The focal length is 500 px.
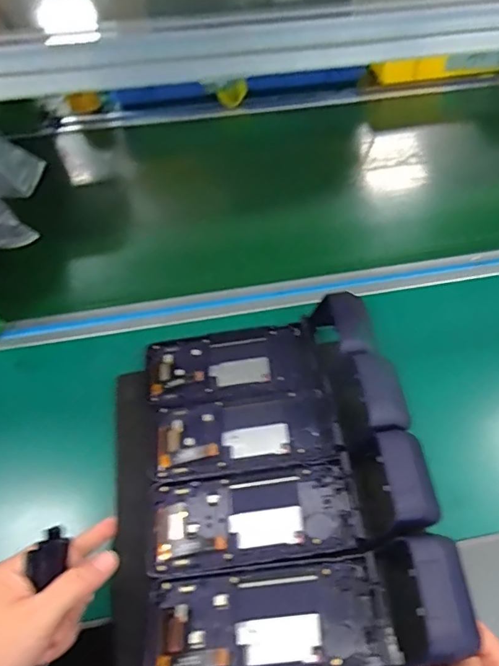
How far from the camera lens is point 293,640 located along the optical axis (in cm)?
31.8

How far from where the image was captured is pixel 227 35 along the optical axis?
545 millimetres

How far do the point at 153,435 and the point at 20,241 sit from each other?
0.240m

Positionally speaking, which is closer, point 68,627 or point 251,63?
point 68,627

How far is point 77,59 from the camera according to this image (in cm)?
53.2

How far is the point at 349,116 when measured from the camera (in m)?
0.912

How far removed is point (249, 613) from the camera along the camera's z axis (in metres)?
0.337

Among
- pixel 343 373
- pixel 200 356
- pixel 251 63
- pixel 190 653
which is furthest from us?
pixel 251 63

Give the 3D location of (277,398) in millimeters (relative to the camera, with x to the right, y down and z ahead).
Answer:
(28, 64, 465)

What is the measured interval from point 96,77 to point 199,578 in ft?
1.567

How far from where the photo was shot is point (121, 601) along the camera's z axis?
0.361 meters

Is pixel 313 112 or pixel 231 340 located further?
pixel 313 112

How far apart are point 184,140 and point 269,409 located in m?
0.577

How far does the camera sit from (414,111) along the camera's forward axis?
947mm

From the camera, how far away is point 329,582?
1.119 feet

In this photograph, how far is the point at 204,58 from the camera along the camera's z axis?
55.6 centimetres

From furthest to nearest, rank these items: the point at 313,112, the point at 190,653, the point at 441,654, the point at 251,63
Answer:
the point at 313,112, the point at 251,63, the point at 190,653, the point at 441,654

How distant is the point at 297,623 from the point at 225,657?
54 millimetres

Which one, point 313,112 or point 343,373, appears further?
point 313,112

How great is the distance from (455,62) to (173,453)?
2.824 feet

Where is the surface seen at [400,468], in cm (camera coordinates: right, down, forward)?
(11.5, 10.3, 35.6)

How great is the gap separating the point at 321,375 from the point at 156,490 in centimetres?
17.8

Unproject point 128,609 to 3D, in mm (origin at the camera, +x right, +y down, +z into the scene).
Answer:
(-89, 205, 355)
